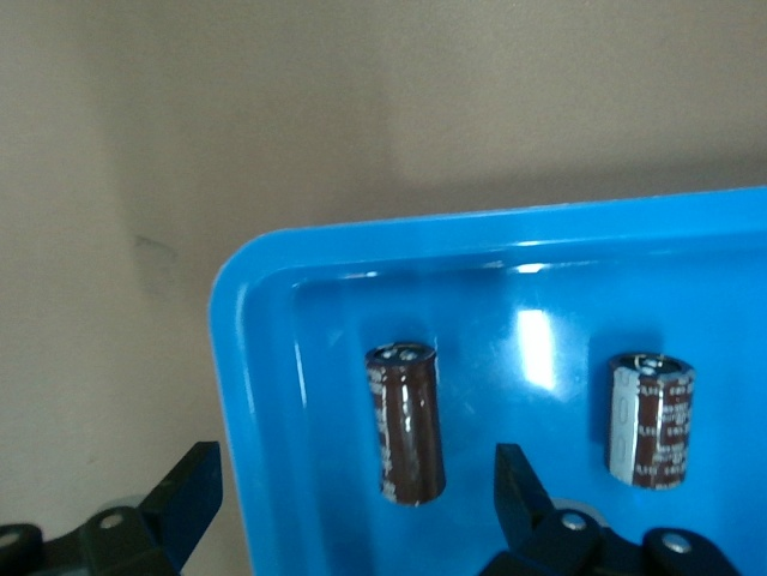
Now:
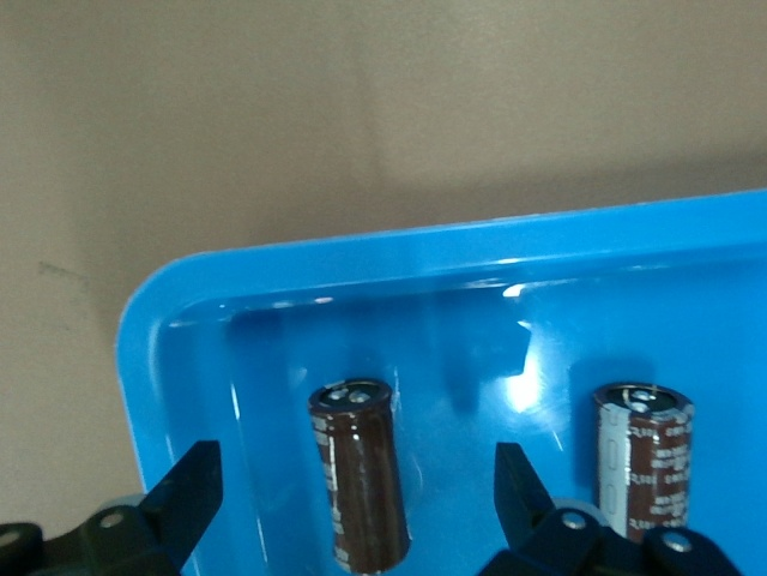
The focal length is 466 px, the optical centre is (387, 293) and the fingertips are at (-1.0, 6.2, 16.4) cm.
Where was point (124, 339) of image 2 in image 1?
[216, 300]
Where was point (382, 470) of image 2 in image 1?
[424, 419]
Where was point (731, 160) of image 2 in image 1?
[738, 160]
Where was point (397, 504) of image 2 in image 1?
[436, 447]
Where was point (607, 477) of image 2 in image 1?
[617, 430]
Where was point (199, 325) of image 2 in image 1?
[275, 291]
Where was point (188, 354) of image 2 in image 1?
[267, 315]
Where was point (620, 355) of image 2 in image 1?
[631, 328]
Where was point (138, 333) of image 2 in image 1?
[228, 295]
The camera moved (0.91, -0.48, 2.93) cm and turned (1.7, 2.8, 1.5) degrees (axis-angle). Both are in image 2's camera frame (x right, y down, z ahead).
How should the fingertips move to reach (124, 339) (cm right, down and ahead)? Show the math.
Same point in image 1: (216, 300)
Lens distortion: small
Without the rotation = (216, 300) rotated by (-1.7, -2.8, -1.5) degrees = (190, 319)
Disparity in x = 190 − 124 = 66 px
Pixels from centre = 190 − 387 = -197 px
Depth = (focal length × move right − pixels from centre × move ahead) ÷ disparity = (466 × 0.91 − (-197) × 2.93) ÷ 66 = (424.06 − (-577.21)) ÷ 66 = 1001.27 ÷ 66 = 15.2 cm
Right of the camera = (x − centre x) × depth ÷ focal length = (124 − 387) × 15.2 ÷ 466 = -8.6 cm
Down from the camera = (y − centre y) × depth ÷ focal length = (339 − 293) × 15.2 ÷ 466 = 1.5 cm
From the fingertips = (right, down, depth) − fingertips = (-8.6, 1.5, 15.2) − (-1.0, 6.2, 16.4) = (-7.6, -4.7, -1.2) cm
Would the fingertips close on that exact spot? no
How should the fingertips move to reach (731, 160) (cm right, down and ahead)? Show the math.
Same point in image 1: (738, 160)
Lens distortion: small
Without the rotation = (738, 160) rotated by (-1.7, -2.8, -1.5) degrees = (698, 171)
Disparity in x = 698 − 731 = -33 px
Pixels from centre = 698 − 387 = 311 px
Depth = (focal length × move right − pixels from centre × move ahead) ÷ disparity = (466 × 0.91 − 311 × 2.93) ÷ (-33) = (424.06 − 911.23) ÷ (-33) = -487.17 ÷ (-33) = 14.8 cm
Right of the camera ≈ 11.1 cm
Down from the camera ≈ -4.3 cm
From the fingertips = (right, down, depth) − fingertips = (11.1, -4.3, 14.8) − (-1.0, 6.2, 16.4) = (12.1, -10.5, -1.6) cm
Would the fingertips close on that exact spot? no
